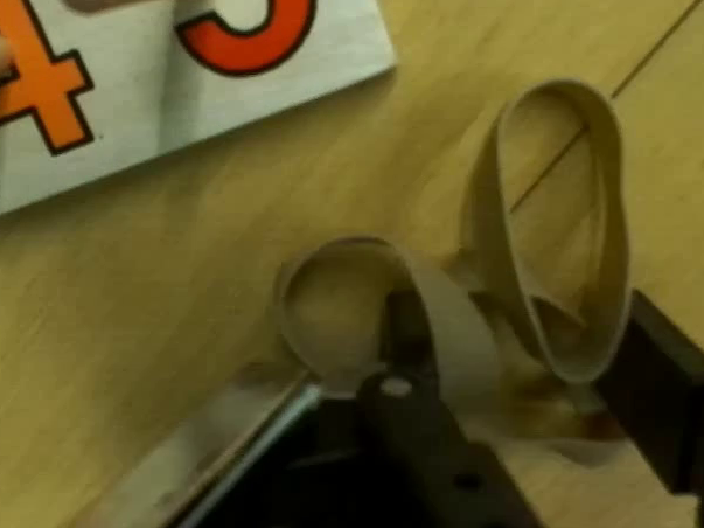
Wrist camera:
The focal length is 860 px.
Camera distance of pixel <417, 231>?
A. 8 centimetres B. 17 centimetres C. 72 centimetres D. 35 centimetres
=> B.
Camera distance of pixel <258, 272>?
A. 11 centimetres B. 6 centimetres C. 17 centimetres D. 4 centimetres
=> C.
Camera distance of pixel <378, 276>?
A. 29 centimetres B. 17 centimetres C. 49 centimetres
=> B.
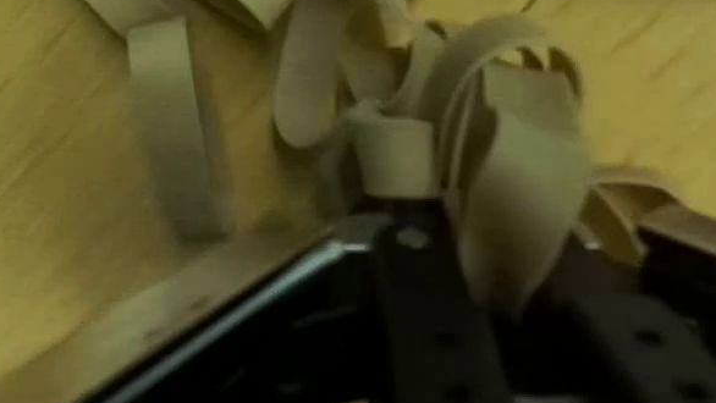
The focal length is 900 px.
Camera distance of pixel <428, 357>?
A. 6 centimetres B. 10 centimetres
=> B.
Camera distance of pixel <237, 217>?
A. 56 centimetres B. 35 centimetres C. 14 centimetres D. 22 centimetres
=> D.
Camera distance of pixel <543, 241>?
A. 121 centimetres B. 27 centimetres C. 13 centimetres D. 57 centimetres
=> C.
